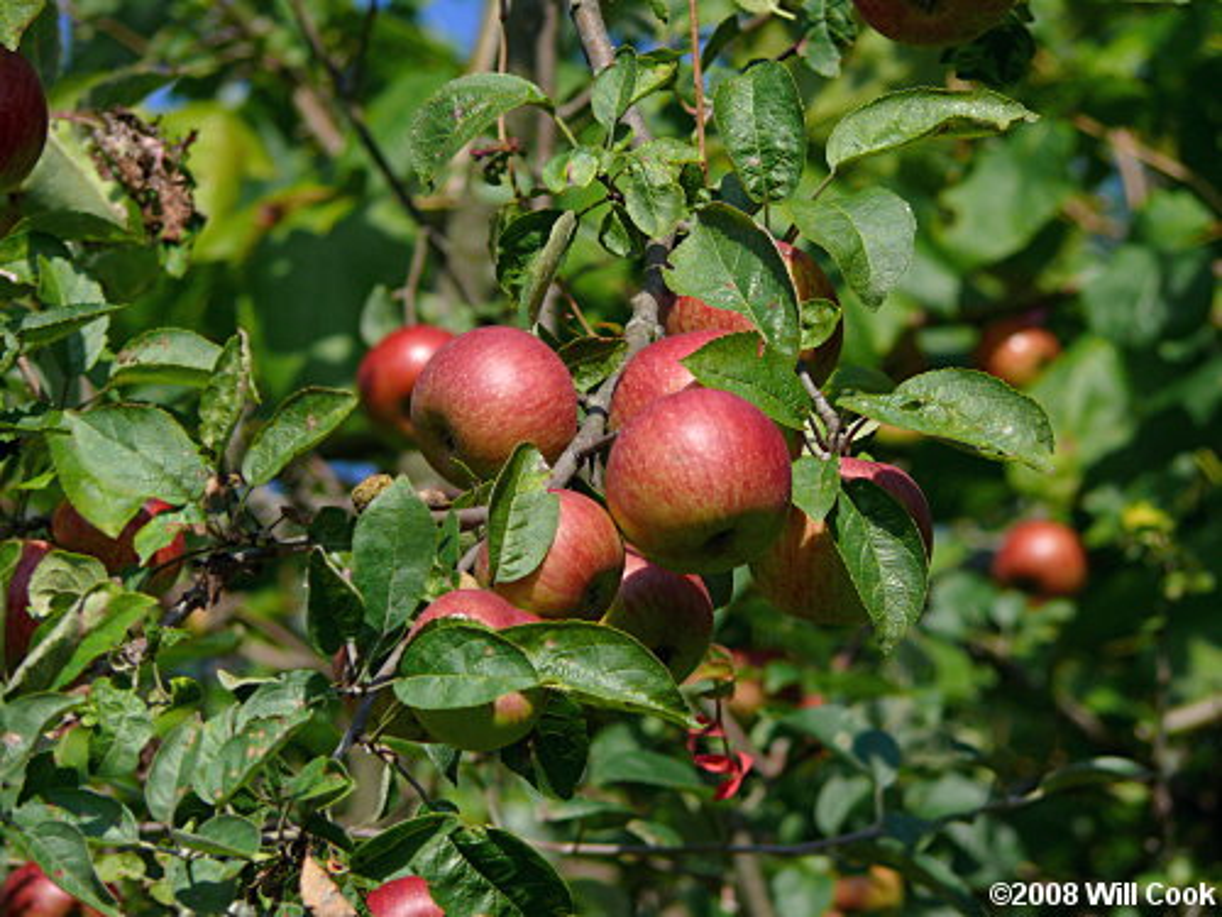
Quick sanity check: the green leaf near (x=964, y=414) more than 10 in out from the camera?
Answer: Yep
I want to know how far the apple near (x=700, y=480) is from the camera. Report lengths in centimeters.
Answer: Roughly 76.4 cm from the viewpoint.
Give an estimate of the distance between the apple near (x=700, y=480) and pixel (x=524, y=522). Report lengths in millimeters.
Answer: I get 62 mm.
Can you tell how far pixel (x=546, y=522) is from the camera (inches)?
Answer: It's 29.9 in away.
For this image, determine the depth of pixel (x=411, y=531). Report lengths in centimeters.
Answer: Its depth is about 75.0 cm.
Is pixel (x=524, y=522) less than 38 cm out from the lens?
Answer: Nope
